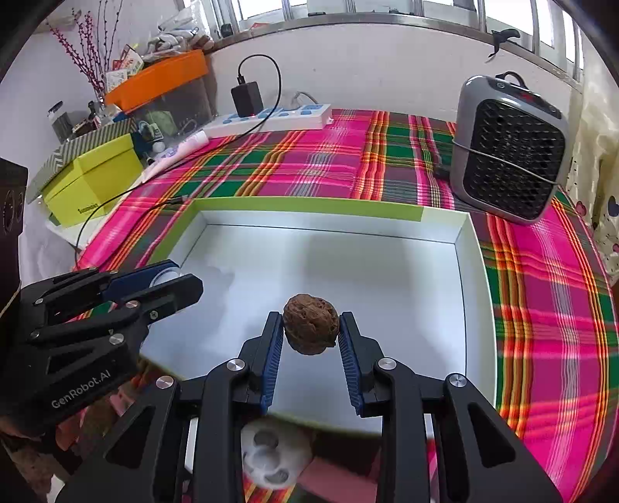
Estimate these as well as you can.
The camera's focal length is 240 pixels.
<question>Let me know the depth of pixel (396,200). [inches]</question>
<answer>8.4 inches.</answer>
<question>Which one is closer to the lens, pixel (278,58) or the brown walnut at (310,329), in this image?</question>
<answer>The brown walnut at (310,329).</answer>
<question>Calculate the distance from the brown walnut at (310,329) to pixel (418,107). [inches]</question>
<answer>20.4 inches.</answer>
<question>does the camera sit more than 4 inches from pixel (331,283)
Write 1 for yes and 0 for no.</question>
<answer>1</answer>
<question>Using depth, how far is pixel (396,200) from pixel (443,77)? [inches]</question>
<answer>15.1 inches.</answer>
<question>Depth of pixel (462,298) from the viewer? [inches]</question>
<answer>5.6 inches.</answer>
